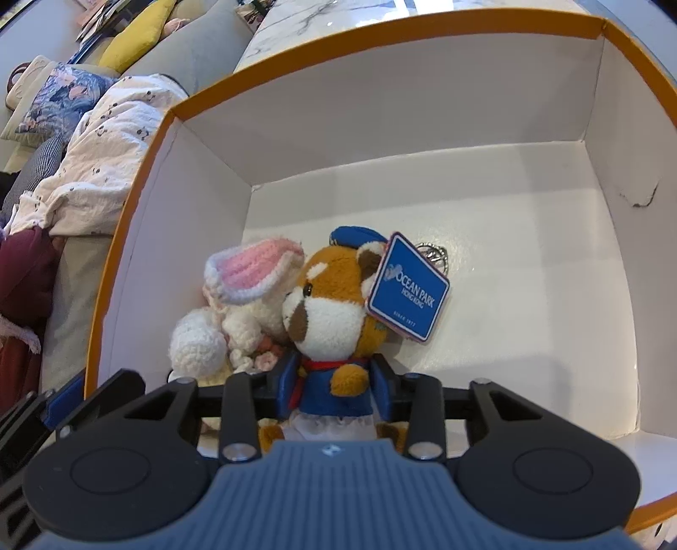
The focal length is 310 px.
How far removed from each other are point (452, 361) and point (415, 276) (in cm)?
6.7

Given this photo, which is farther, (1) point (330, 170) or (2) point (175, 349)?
(1) point (330, 170)

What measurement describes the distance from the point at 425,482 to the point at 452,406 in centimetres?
4.7

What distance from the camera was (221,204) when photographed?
9.30 inches

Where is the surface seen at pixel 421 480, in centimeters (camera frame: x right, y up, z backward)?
(1.5, -3.4, -4.5)

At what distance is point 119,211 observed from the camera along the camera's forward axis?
1.830ft

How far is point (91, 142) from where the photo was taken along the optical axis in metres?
0.531

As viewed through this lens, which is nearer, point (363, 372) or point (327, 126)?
point (363, 372)

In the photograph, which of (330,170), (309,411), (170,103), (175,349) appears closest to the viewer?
(309,411)

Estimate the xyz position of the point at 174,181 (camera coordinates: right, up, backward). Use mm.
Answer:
(-109, 71, -189)

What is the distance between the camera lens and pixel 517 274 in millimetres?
172

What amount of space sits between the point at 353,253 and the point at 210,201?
145 mm

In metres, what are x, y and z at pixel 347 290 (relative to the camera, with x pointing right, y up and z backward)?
(0.005, -0.002, -0.130)

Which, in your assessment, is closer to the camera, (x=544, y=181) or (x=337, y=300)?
(x=337, y=300)

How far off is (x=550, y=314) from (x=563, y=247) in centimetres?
4.5

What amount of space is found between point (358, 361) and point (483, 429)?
7.1 cm

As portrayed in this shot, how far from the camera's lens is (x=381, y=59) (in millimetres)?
146

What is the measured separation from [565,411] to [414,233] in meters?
0.151

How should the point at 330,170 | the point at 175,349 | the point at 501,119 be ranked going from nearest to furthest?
the point at 175,349, the point at 501,119, the point at 330,170

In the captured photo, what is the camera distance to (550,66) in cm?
11.8

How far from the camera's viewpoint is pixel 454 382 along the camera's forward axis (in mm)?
169

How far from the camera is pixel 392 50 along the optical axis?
0.456ft

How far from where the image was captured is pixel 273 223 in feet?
0.842
